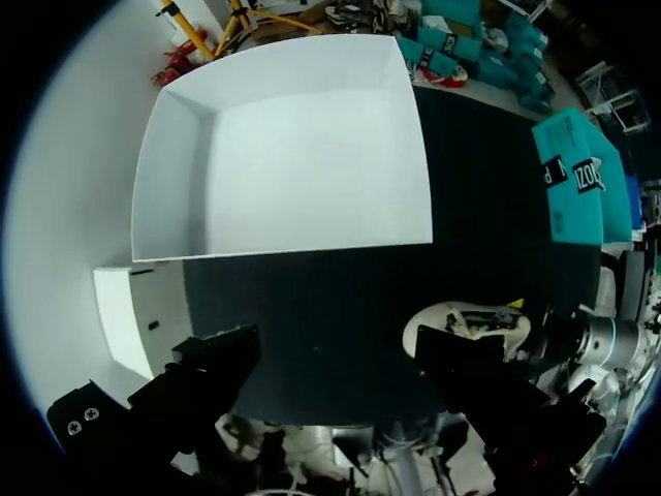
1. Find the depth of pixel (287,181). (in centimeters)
The camera is 33.2 centimeters from pixel (287,181).
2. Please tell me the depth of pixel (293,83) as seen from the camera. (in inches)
I'd estimate 11.4 inches.
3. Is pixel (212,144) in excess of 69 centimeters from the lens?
no
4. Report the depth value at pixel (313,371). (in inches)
Estimated at 13.8 inches.
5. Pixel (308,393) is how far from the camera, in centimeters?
It's roughly 35.4 centimeters from the lens.
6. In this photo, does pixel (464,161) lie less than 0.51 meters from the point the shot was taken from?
yes
